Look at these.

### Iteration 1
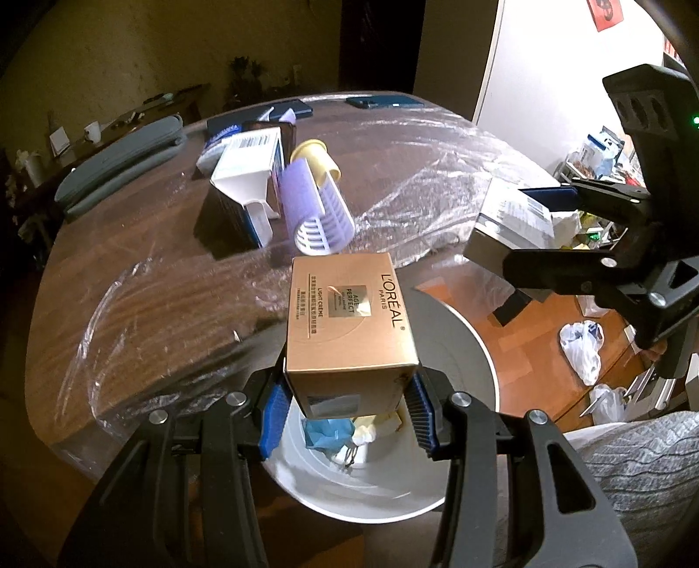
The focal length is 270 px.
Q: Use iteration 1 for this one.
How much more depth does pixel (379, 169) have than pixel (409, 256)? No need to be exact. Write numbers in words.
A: Eight centimetres

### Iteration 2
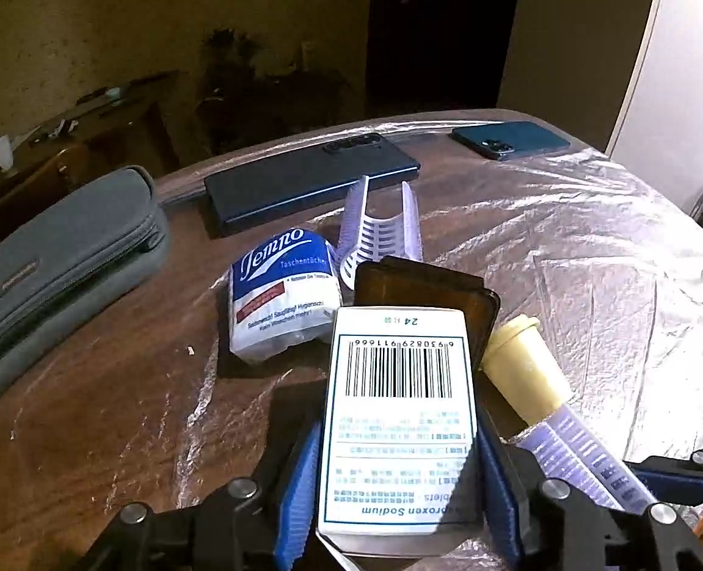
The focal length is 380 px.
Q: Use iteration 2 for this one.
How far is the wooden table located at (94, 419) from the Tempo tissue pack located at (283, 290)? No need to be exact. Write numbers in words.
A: Twelve centimetres
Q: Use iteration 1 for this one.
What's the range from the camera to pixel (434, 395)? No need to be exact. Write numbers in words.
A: Eight centimetres

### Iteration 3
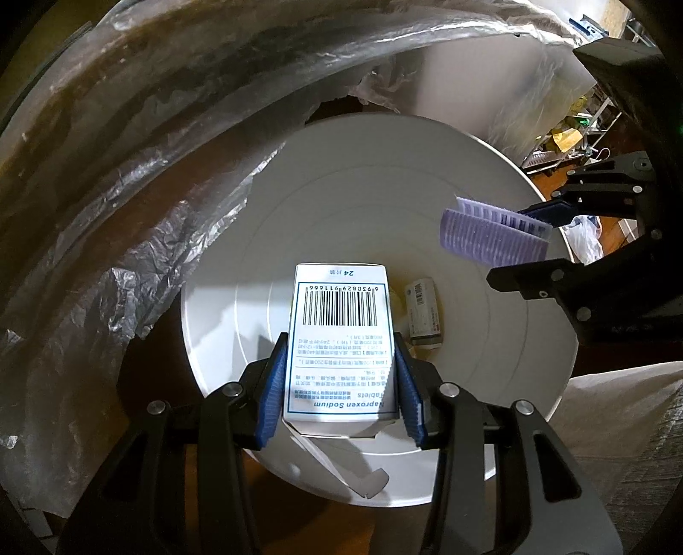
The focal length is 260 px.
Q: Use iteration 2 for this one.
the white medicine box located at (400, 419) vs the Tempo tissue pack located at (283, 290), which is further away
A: The Tempo tissue pack
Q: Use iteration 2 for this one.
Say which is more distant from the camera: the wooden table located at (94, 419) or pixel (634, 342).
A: Pixel (634, 342)
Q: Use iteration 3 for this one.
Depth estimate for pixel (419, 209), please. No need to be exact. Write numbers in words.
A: Twenty-three centimetres
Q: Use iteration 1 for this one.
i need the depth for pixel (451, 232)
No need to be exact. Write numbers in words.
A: Nineteen centimetres
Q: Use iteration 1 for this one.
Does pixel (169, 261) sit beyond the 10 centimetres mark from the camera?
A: Yes
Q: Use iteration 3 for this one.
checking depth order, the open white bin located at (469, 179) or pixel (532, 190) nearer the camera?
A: Pixel (532, 190)
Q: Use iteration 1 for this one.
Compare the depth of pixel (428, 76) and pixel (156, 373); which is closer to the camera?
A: Pixel (156, 373)
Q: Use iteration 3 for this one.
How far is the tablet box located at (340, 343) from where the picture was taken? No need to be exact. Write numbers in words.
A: Ten centimetres
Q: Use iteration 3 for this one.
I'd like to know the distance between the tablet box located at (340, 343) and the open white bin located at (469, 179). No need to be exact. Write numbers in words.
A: Seventeen centimetres
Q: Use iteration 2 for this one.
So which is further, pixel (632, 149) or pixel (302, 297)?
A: Pixel (632, 149)
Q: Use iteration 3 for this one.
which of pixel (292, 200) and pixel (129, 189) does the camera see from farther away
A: Pixel (292, 200)
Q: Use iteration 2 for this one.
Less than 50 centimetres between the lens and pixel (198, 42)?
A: No
